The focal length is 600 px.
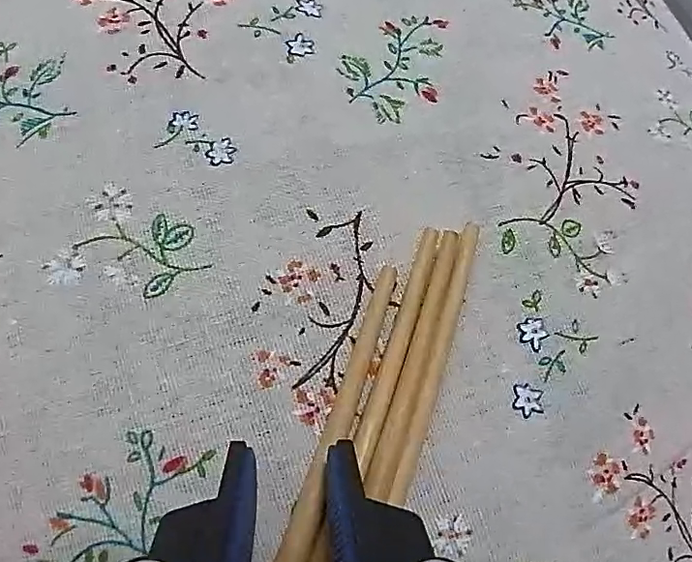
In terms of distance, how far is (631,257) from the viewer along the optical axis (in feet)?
0.561

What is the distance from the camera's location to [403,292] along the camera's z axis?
0.494 ft

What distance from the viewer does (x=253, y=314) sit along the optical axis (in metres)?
0.141

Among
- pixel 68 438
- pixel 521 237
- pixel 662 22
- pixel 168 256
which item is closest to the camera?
pixel 68 438

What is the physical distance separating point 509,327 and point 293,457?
0.216 ft

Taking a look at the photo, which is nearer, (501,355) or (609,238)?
(501,355)

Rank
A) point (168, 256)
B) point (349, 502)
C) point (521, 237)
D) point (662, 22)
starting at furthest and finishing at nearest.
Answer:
1. point (662, 22)
2. point (521, 237)
3. point (168, 256)
4. point (349, 502)

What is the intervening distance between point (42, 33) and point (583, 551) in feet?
0.711

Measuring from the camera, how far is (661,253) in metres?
0.174

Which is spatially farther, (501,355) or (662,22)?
(662,22)

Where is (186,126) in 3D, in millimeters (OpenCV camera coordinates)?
(-43, -43, 157)

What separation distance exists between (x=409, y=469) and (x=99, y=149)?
11.5 cm

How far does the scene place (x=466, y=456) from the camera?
139 millimetres

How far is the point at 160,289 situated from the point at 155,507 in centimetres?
5.2

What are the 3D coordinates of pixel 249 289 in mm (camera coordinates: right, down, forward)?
(-23, 2, 143)

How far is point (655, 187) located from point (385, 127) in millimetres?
97

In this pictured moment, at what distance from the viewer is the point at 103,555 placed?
114mm

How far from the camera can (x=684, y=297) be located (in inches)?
6.71

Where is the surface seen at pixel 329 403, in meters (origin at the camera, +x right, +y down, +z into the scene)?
(-0.004, 0.029, 0.137)

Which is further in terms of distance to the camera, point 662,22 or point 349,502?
point 662,22

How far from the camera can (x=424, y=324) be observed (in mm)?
147

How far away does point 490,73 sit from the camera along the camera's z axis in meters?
0.187

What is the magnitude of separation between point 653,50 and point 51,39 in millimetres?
227
